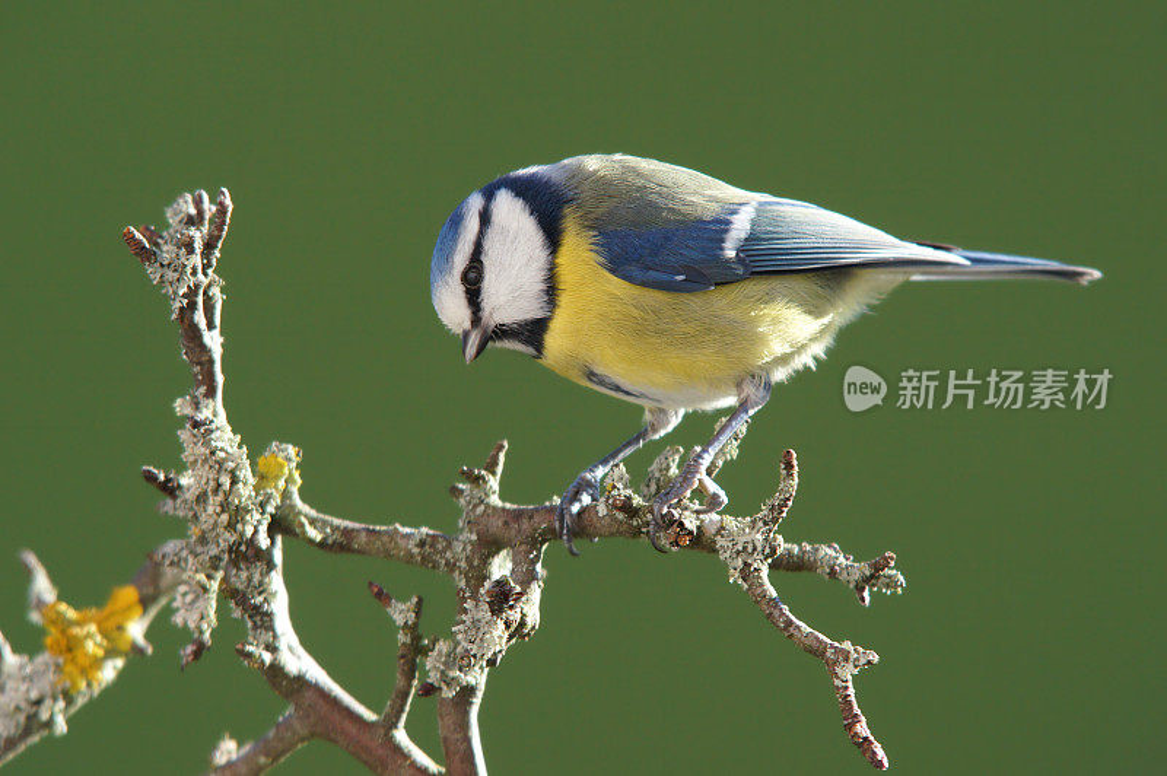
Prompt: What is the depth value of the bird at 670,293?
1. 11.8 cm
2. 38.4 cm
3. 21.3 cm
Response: 3.

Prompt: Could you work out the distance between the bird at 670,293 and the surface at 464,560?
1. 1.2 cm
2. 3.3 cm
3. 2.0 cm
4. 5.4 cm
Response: 4.

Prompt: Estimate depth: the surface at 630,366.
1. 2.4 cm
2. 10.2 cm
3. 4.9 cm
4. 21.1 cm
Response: 4.

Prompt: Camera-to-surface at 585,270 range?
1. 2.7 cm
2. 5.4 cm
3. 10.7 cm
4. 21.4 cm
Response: 4.

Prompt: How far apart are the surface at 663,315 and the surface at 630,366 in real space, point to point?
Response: 1.0 cm.

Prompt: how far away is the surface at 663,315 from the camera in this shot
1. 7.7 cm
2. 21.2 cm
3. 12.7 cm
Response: 2.

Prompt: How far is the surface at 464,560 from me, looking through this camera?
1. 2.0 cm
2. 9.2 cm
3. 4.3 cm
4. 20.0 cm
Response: 4.

